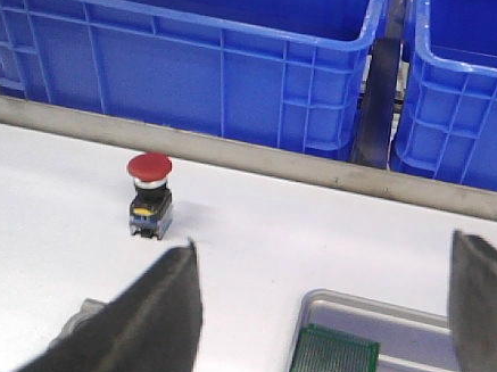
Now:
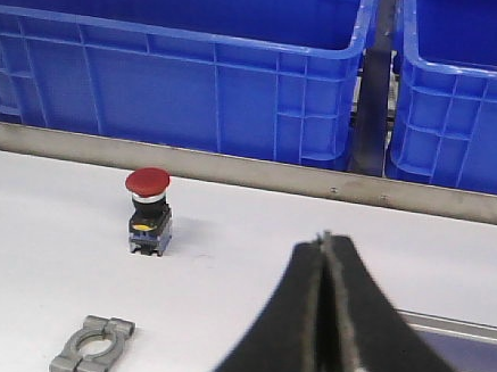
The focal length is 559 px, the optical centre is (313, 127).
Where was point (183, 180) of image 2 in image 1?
[185, 162]
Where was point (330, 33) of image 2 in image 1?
[340, 18]
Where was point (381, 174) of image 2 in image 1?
[385, 167]
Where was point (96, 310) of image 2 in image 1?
[94, 292]
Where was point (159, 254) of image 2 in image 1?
[159, 237]
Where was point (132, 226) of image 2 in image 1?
[133, 210]
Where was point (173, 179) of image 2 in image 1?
[175, 162]
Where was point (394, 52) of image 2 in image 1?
[404, 41]
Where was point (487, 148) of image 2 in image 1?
[494, 146]
